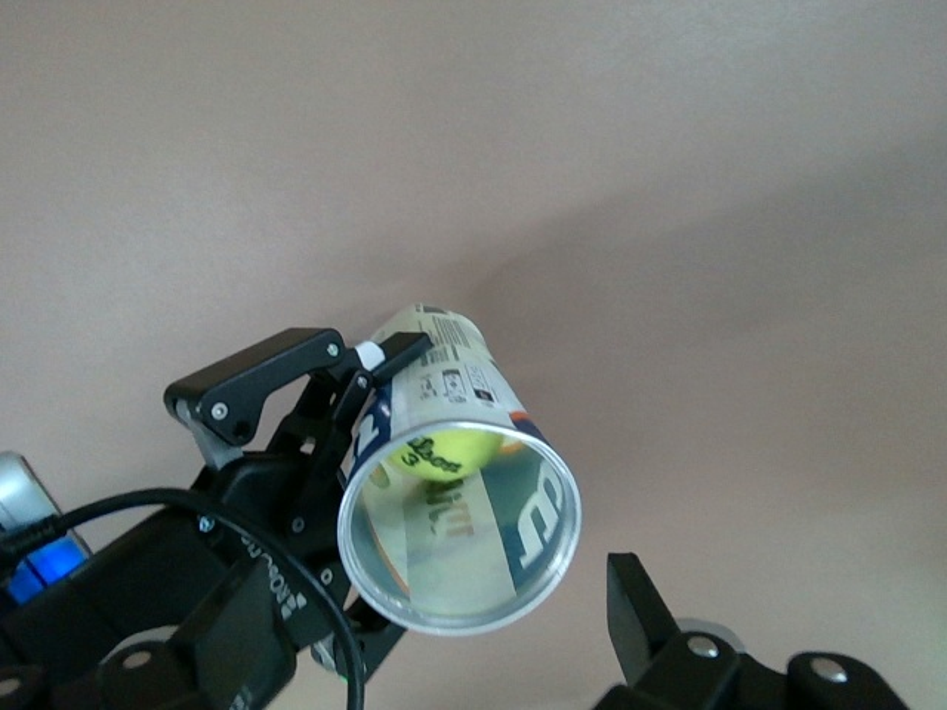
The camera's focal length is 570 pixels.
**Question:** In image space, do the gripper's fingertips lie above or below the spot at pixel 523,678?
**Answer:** In the picture, the gripper's fingertips are above the spot at pixel 523,678.

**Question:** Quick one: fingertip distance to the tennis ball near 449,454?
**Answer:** Something like 6.5 centimeters.

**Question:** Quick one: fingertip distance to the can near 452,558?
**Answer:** Something like 3.4 centimeters.

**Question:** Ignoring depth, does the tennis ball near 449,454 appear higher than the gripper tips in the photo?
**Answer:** Yes.

